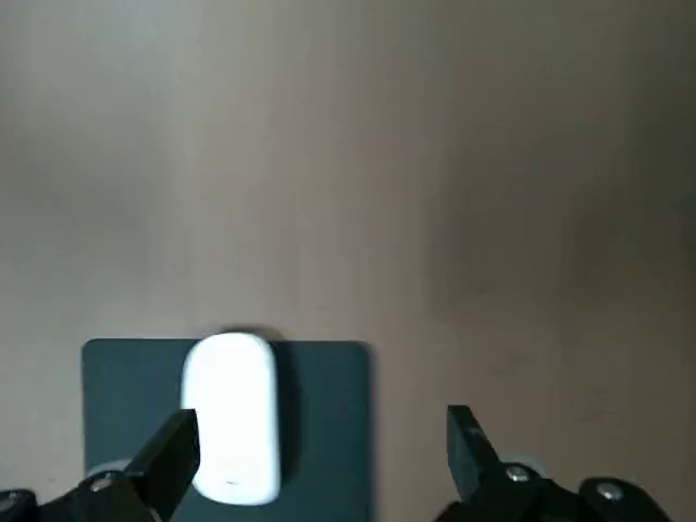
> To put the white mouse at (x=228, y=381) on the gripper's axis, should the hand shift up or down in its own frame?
Down
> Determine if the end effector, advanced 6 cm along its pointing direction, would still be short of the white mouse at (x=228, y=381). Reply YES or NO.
YES
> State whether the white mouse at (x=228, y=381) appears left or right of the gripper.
Left
